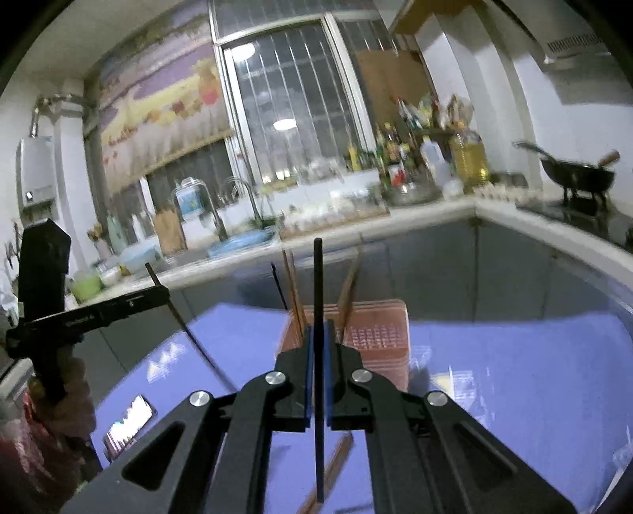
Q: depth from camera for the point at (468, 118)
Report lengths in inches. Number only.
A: 32.6
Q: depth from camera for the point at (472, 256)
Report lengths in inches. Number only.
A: 31.4
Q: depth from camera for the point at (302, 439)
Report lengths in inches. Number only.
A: 10.5
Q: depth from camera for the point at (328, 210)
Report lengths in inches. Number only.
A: 33.8
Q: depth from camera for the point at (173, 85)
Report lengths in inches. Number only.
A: 38.6
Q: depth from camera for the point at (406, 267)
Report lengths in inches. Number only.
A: 31.6
